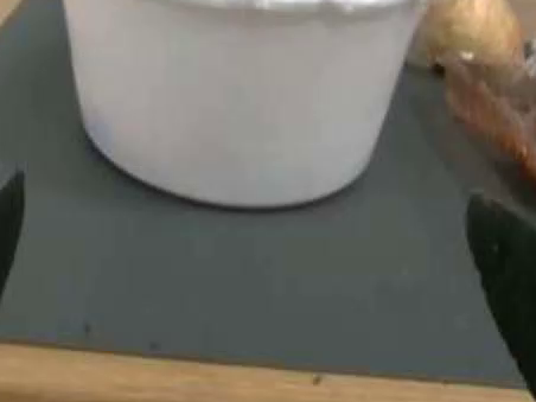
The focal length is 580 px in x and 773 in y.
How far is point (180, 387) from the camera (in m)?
0.222
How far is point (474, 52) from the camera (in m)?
0.460
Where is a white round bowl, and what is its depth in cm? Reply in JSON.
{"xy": [241, 26], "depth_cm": 25.0}
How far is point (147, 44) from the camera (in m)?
0.266
